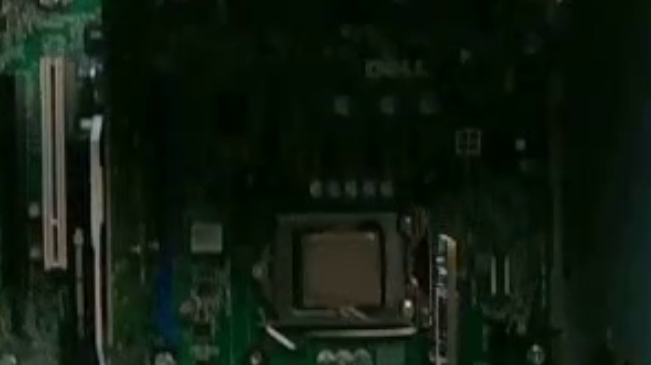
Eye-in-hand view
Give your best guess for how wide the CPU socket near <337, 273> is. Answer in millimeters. about 54 mm
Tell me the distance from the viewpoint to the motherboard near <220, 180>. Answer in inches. about 14.6 in
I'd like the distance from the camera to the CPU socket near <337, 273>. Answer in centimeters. about 36.6 cm
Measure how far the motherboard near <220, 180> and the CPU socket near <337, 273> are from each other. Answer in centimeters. about 6.3 cm
